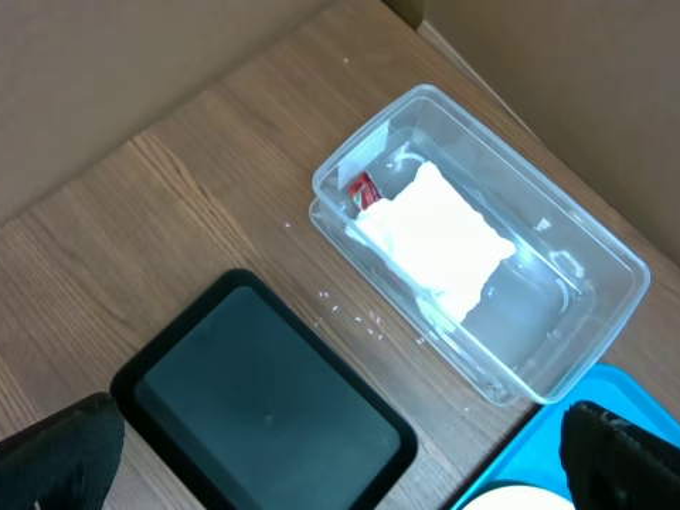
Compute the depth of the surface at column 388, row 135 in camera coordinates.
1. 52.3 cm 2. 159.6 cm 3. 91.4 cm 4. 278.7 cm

1

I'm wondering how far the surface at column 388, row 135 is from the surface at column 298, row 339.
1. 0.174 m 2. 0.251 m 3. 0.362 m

2

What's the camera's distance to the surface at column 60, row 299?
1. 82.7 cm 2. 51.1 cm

2

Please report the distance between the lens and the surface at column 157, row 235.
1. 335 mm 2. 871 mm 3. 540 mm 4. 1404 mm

3

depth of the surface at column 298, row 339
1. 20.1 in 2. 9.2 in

1

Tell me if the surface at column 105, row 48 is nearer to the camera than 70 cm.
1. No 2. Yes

2

